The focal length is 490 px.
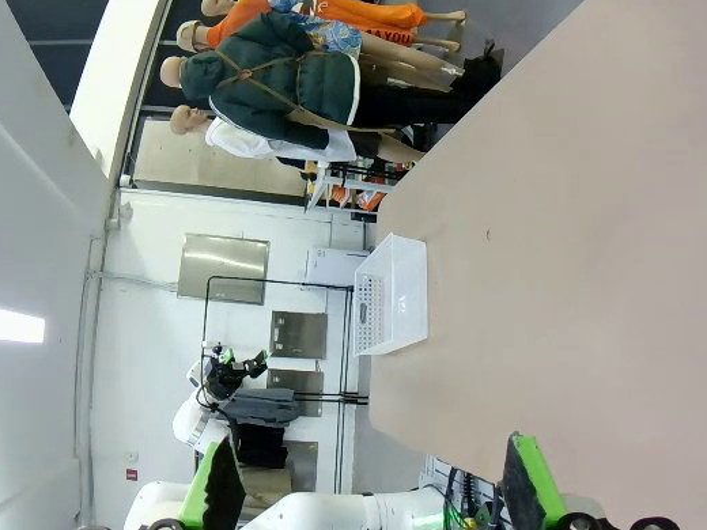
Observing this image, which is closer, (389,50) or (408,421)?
(408,421)

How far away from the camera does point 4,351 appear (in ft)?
7.346

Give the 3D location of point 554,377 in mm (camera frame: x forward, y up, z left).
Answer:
(522, -126, -230)

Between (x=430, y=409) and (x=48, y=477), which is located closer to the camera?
(x=430, y=409)

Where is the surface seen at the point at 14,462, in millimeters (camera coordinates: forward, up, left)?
(2306, -1155, 2067)

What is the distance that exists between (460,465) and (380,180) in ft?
8.772

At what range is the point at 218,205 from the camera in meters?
4.289

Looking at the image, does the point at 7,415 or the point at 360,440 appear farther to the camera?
the point at 360,440

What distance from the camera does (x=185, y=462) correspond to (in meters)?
3.845

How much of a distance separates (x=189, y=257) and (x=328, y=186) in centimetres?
151.1

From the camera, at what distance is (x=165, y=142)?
4331mm

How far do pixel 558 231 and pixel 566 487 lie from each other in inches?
11.54

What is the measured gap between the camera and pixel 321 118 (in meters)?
2.164

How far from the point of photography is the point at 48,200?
2.650 meters

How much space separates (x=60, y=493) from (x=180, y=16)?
446.8cm

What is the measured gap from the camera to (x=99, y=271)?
151.47 inches

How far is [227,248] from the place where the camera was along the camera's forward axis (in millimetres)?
4235

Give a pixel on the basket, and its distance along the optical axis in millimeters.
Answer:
[392,294], 1084 millimeters
